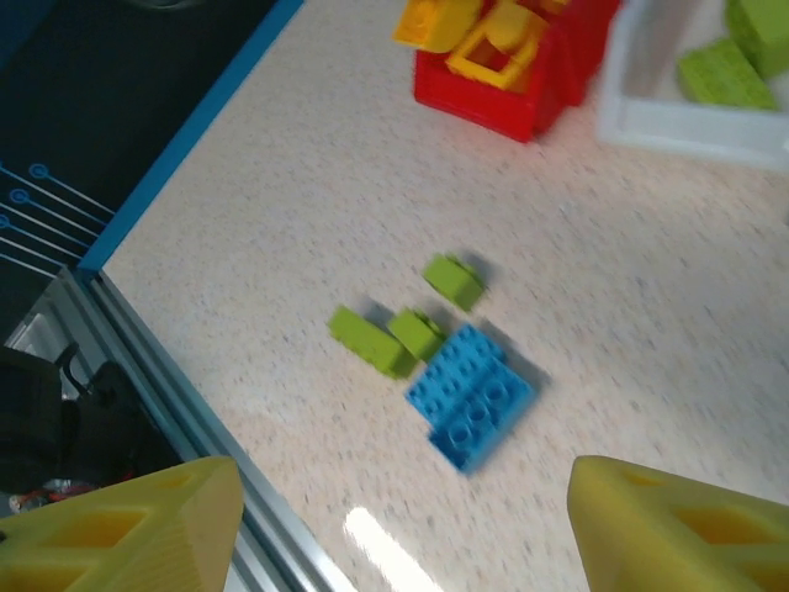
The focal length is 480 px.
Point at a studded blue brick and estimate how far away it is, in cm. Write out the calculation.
Pixel: (466, 357)
Endpoints: (416, 407), (488, 338)
Apparent size = √((488 - 416)² + (407 - 338)²) = 100 px
Physical size ≈ 6.2 cm
Depth = focal length · physical size / apparent size = 480 · 6.2 / 100 = 29.8 cm
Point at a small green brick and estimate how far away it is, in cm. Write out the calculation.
Pixel: (412, 326)
Endpoints: (398, 314), (436, 351)
Apparent size = √((436 - 398)² + (351 - 314)²) = 53 px
Physical size ≈ 3.5 cm
Depth = focal length · physical size / apparent size = 480 · 3.5 / 53 = 31.7 cm
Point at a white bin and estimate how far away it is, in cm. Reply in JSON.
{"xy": [645, 111], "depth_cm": 28.3}
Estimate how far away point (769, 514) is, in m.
0.066
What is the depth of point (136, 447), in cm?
41.2
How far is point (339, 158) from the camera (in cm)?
45.6
